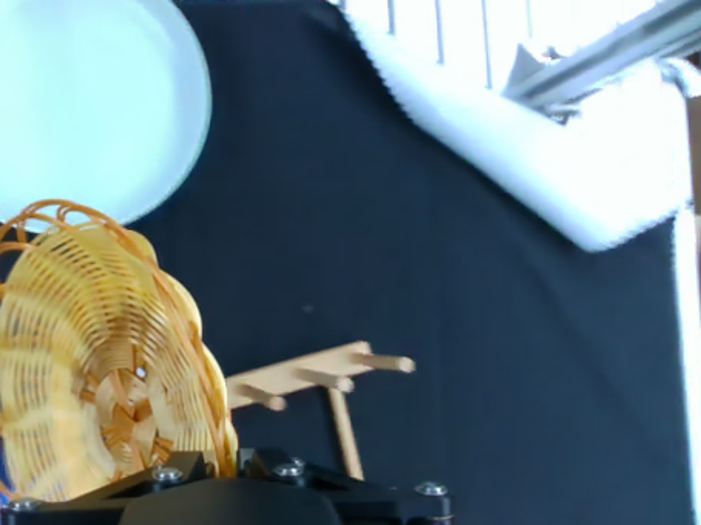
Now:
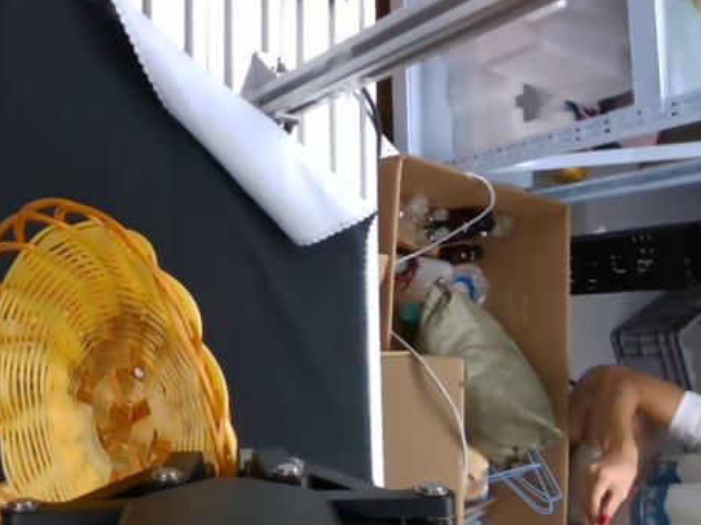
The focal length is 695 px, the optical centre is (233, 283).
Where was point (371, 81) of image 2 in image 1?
[674, 59]
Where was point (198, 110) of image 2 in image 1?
[454, 123]
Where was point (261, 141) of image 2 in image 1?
[529, 142]
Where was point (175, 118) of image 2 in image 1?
[429, 134]
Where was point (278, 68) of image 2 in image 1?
[551, 55]
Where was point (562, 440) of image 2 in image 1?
out of view
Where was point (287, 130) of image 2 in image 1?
[563, 123]
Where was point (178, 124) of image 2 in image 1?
[433, 140]
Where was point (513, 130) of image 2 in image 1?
out of view
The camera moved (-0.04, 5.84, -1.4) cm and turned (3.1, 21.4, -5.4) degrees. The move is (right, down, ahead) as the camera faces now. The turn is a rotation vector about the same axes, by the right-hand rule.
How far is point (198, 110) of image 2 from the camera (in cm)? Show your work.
Match in image 1: (454, 123)
Lens distortion: small
Without the rotation = (454, 123) rotated by (-3.1, -21.4, 5.4) degrees = (198, 177)
Parallax in y = 177 - 110 = 67 px
Pixels from centre = 177 - 283 = -106 px
Depth = (focal length * move down - pixels from centre * move ahead) / parallax = (695 * 5.84 - (-106) * (-1.4)) / 67 = (4058.8 - 148.4) / 67 = 3910.4 / 67 = 58.4 cm
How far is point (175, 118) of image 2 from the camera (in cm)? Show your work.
Match in image 1: (429, 134)
Lens distortion: small
Without the rotation = (429, 134) rotated by (-3.1, -21.4, 5.4) degrees = (175, 184)
Parallax in y = 184 - 118 = 66 px
Pixels from centre = 184 - 283 = -99 px
Depth = (focal length * move down - pixels from centre * move ahead) / parallax = (695 * 5.84 - (-99) * (-1.4)) / 66 = (4058.8 - 138.6) / 66 = 3920.2 / 66 = 59.4 cm
